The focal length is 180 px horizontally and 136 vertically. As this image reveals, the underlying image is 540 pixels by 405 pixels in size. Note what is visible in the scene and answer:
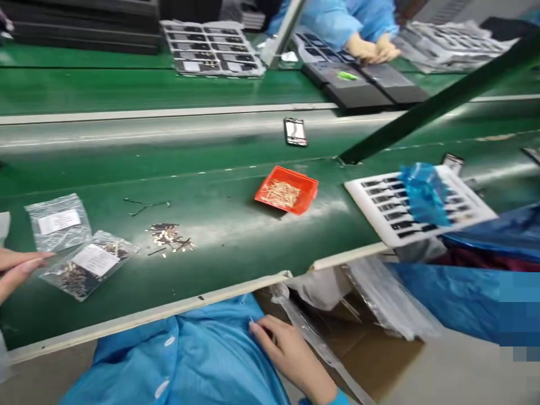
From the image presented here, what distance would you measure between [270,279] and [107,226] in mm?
398

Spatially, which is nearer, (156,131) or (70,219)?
(70,219)

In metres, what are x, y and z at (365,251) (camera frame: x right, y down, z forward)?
(0.237, 0.170, 0.564)

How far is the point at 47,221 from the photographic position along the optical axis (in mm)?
245

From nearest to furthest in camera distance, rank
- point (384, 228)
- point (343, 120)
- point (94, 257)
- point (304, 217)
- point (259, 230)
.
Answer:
point (94, 257)
point (259, 230)
point (304, 217)
point (384, 228)
point (343, 120)

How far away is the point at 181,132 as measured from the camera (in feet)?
1.665

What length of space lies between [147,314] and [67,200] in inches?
14.23

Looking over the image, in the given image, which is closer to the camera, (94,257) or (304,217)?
(94,257)

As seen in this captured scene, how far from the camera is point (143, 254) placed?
313mm

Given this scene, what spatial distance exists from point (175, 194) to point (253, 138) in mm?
369

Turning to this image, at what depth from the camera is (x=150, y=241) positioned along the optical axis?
328 millimetres

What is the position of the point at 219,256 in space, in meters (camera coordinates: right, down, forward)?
(-0.111, 0.163, 0.384)

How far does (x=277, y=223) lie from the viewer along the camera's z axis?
488 millimetres

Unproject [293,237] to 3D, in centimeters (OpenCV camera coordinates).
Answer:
(5.5, 11.8, 48.9)

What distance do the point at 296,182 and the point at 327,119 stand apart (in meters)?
0.470

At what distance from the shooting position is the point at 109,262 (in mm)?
269

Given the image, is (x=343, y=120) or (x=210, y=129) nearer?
(x=210, y=129)

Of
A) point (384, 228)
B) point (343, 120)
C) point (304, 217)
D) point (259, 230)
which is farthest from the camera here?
point (343, 120)

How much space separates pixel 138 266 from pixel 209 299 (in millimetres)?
174

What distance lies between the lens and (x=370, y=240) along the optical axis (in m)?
0.605

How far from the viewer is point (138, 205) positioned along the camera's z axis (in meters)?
0.343

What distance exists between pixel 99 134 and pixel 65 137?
0.088 m

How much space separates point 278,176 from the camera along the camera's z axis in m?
0.529
